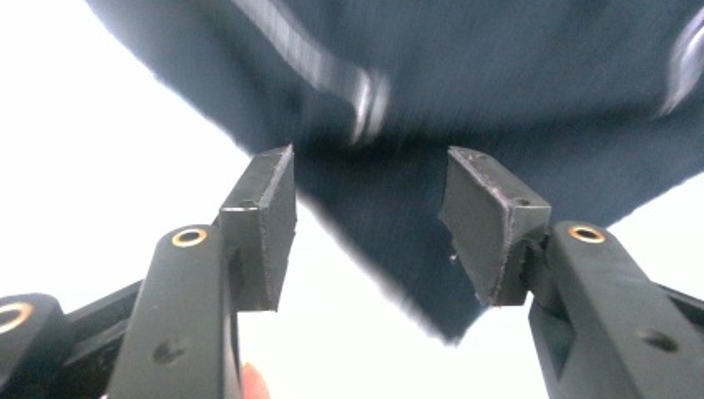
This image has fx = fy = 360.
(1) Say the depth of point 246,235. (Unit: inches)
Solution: 3.0 in
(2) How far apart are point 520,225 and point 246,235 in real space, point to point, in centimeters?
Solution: 5.9 cm
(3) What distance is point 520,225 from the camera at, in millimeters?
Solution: 79 mm
